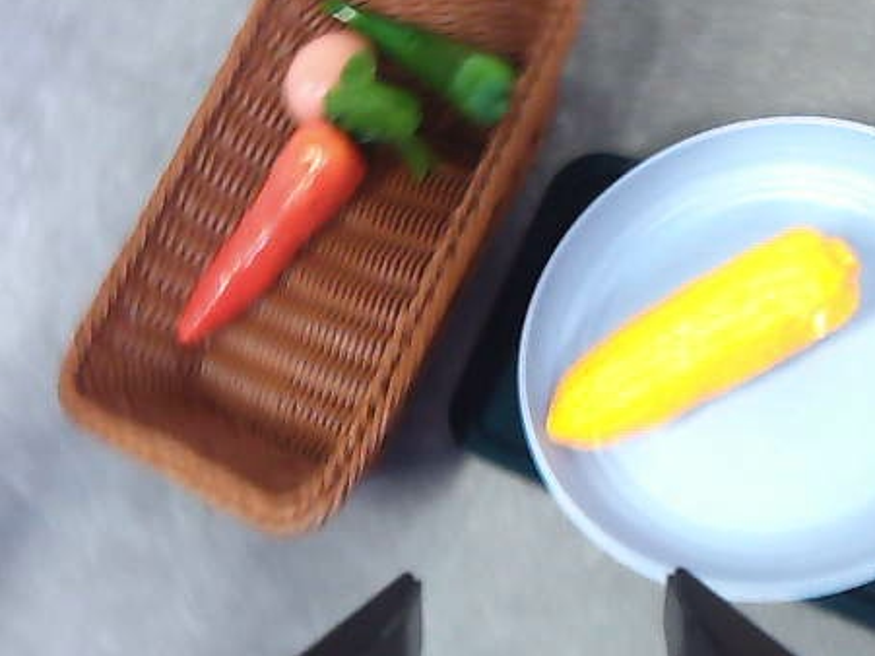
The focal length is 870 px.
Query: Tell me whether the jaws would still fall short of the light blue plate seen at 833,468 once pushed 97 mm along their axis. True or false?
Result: True
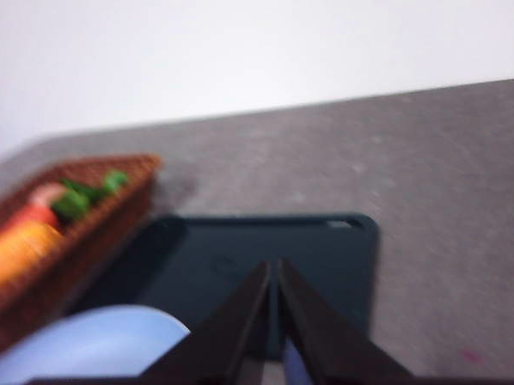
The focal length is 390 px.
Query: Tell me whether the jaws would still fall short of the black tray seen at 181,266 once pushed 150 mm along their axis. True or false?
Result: True
